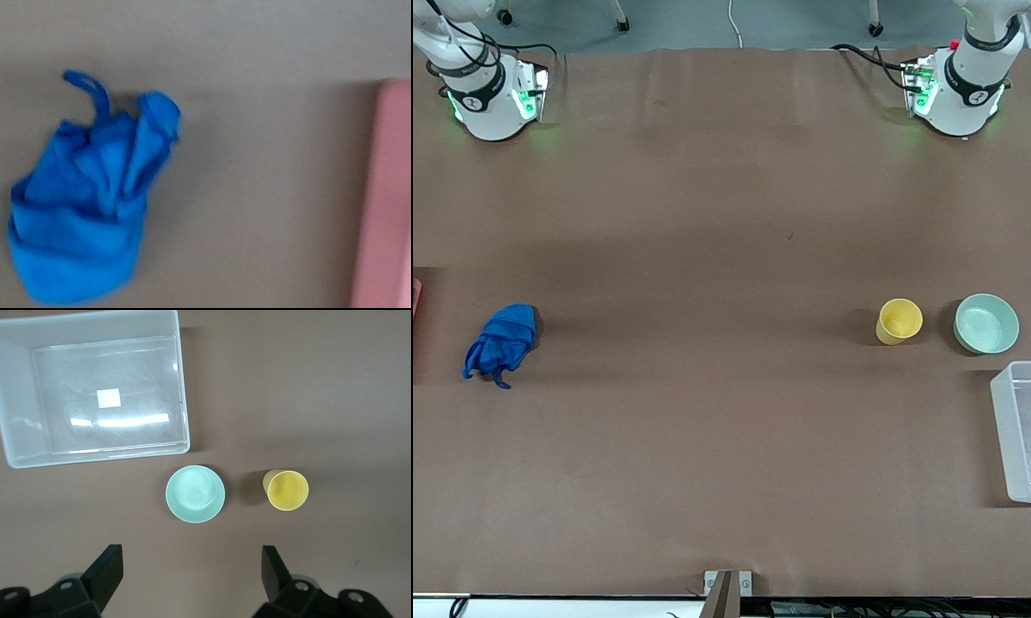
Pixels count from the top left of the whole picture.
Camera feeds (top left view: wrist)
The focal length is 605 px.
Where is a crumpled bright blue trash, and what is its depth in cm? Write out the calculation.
Pixel: (84, 206)
Opposite edges: (48, 305), (113, 107)
Size in the image = sqrt((113 - 48)**2 + (305 - 107)**2) = 208 px
Actual size ~ 14.7 cm
Depth = focal length * actual size / size in the image = 605 * 14.7 / 208 = 42.8 cm
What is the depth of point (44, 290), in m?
0.421
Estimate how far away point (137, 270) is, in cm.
44.7
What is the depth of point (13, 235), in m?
0.414
